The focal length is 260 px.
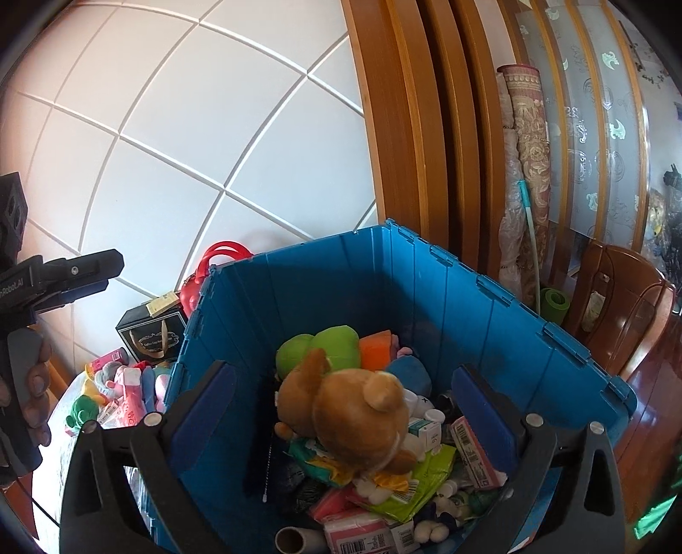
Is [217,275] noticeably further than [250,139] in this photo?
No

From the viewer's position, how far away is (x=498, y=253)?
0.900m

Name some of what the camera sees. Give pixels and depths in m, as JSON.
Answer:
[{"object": "blue crate", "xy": [490, 306], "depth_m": 0.290}]

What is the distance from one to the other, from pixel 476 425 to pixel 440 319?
35.4cm

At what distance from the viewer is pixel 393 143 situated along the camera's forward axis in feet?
2.108

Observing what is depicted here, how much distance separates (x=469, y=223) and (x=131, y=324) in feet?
3.726

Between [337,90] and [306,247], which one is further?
[337,90]

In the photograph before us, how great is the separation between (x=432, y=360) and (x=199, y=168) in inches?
30.24

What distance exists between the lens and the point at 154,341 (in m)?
0.654

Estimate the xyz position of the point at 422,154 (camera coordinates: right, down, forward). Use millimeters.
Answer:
(230, -377, 645)

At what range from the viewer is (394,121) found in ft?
2.007

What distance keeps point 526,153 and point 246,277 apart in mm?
1088

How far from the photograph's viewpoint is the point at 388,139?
0.633 metres

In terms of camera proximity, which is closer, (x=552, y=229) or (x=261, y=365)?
(x=261, y=365)

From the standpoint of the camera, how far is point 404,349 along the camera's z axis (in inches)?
19.71

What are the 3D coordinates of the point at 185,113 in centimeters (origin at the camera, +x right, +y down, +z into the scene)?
(-44.3, -49.9, 52.5)

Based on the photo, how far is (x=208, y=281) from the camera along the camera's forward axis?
435 mm

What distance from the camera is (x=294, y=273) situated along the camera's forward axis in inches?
22.24
